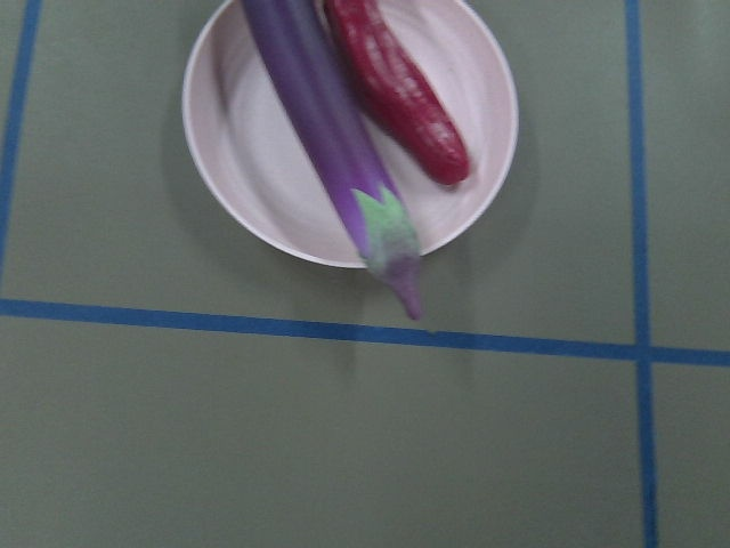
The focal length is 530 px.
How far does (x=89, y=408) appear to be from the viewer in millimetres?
315

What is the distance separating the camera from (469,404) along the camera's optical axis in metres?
0.326

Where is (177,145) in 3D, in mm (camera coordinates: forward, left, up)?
(338, 120, 83)

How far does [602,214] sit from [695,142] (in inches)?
3.32

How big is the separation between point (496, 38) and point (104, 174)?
27.2cm

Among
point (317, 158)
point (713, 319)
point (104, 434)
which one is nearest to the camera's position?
point (317, 158)

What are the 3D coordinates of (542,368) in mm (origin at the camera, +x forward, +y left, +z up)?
(331, -111, -57)

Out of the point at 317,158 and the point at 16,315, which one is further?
the point at 16,315

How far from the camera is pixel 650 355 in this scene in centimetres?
33.5

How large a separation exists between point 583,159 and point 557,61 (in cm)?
7.0

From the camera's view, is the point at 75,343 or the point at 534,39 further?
the point at 534,39

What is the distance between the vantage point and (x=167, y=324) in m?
0.323

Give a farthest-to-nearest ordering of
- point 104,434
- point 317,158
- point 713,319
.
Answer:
point 713,319 → point 104,434 → point 317,158

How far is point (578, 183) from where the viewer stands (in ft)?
1.141

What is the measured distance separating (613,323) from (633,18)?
0.697 feet

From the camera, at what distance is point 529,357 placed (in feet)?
1.087

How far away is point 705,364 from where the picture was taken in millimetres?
336

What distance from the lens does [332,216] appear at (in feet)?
1.084

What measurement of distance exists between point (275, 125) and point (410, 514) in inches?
9.97

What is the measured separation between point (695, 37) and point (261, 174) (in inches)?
12.35

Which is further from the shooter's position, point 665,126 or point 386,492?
point 665,126

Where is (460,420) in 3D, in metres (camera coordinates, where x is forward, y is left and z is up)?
(0.324, -0.058, -0.088)

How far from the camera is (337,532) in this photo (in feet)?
1.025
